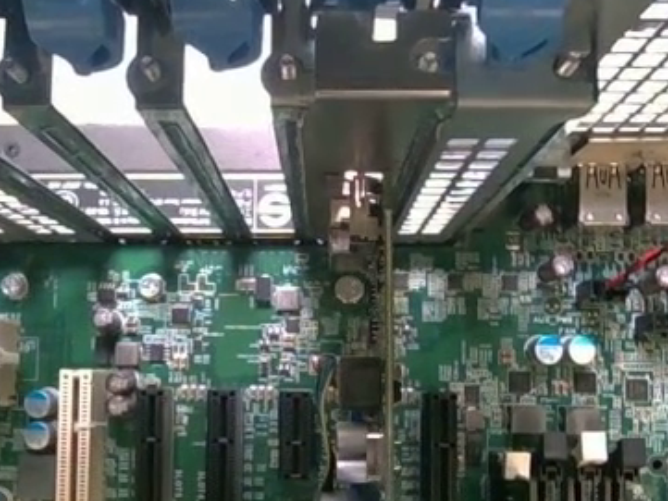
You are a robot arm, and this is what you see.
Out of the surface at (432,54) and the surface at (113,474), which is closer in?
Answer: the surface at (432,54)
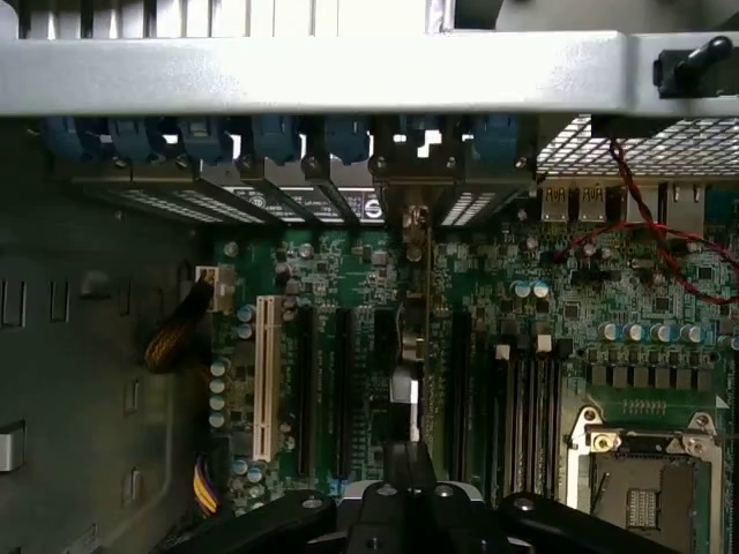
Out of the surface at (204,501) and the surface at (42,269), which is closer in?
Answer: the surface at (42,269)
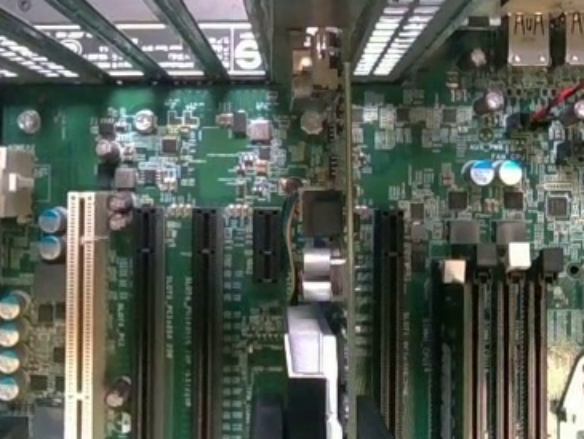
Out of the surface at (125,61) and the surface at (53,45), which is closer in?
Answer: the surface at (53,45)
